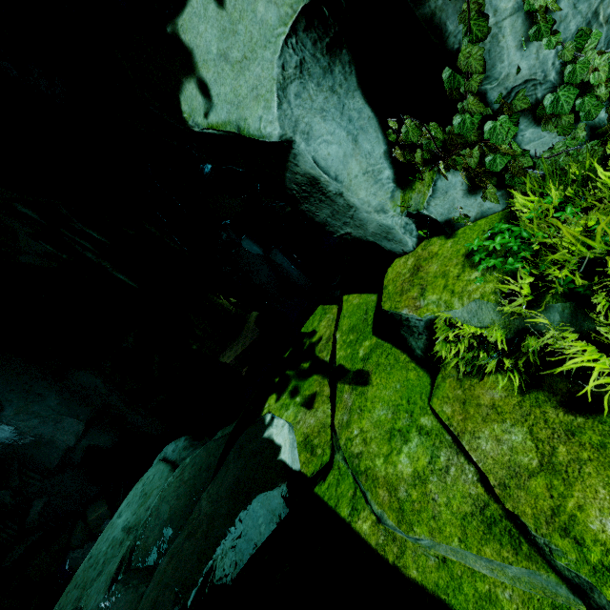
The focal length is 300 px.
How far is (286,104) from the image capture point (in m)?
2.74

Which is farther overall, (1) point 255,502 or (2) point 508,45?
(1) point 255,502

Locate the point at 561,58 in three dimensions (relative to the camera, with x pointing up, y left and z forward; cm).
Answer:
(165, -172, 204)

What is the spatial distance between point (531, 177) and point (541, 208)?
0.38 m

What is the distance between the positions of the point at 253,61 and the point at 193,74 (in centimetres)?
68

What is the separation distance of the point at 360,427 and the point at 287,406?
222 cm

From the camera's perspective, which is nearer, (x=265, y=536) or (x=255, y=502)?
(x=265, y=536)

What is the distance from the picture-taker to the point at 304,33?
245 cm

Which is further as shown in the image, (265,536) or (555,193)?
(265,536)

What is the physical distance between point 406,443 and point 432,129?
294 cm

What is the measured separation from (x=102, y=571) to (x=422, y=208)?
36.0ft

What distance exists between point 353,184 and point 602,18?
78.6 inches

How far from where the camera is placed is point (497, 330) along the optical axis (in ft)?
7.81

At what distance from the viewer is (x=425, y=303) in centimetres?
288

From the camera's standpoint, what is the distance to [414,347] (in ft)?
11.1

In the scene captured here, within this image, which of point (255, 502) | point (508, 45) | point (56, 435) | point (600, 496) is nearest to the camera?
point (600, 496)

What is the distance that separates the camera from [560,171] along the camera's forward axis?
238 centimetres

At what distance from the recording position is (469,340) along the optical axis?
271cm

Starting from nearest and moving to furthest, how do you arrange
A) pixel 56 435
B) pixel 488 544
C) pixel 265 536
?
pixel 488 544 → pixel 265 536 → pixel 56 435

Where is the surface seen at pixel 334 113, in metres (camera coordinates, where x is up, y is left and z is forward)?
(1.83, -0.28, 2.93)

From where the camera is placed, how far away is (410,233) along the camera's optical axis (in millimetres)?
3400

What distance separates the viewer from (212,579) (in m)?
4.23

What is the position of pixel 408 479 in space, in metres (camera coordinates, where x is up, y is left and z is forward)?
(-1.65, -0.98, 2.88)
